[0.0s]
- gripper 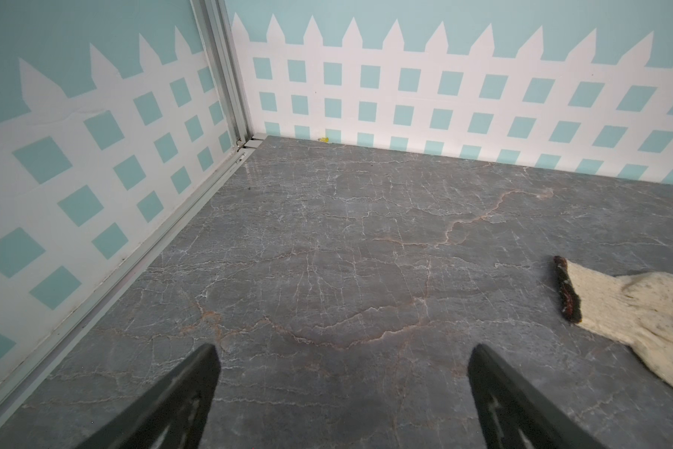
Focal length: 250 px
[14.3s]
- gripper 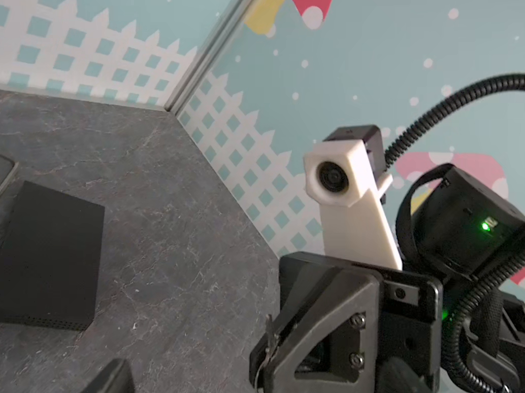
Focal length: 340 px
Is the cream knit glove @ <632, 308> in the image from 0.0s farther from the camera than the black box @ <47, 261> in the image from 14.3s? No.
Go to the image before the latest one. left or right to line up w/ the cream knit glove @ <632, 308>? Right.
